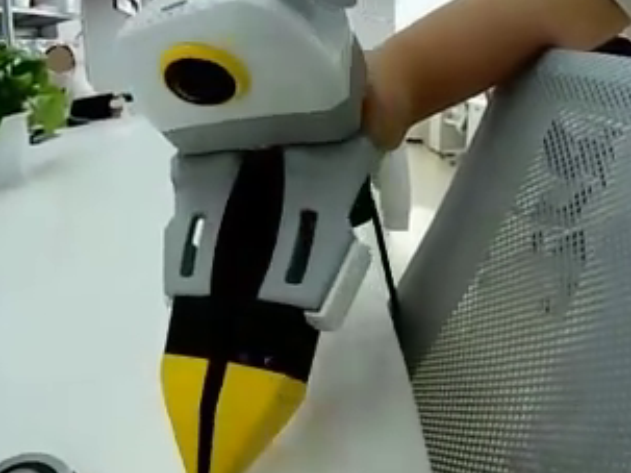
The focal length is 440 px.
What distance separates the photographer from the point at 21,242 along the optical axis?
0.372 metres

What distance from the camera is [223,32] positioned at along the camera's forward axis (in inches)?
4.54

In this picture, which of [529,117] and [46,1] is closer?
[529,117]

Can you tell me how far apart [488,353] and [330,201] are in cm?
11.9

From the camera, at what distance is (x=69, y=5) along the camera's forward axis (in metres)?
3.545

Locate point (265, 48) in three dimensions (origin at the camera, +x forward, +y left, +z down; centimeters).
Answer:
(12.1, 1.2, -5.5)

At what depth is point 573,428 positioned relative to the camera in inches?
5.60

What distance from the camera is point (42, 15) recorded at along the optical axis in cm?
315.7

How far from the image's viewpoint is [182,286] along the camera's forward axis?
156 mm

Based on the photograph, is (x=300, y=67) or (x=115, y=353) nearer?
(x=300, y=67)

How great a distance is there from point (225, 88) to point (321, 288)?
0.070m

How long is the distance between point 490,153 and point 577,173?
0.068 metres

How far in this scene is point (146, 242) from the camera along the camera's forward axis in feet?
1.198

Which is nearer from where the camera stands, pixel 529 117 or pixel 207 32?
pixel 207 32

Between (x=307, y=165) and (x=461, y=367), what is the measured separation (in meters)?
0.134

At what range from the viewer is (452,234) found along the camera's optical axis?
0.865 feet

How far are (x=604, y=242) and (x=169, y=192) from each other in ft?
1.526

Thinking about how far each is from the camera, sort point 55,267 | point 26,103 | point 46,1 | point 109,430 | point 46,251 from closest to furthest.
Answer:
1. point 109,430
2. point 55,267
3. point 46,251
4. point 26,103
5. point 46,1

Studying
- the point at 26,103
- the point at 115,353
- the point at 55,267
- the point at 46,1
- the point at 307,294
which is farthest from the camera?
the point at 46,1

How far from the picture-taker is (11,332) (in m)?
0.227

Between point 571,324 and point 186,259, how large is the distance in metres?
0.164

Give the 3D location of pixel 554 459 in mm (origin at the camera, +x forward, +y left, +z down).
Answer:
(141, -100, 80)

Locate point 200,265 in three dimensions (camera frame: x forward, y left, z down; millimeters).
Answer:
(156, 41, 10)
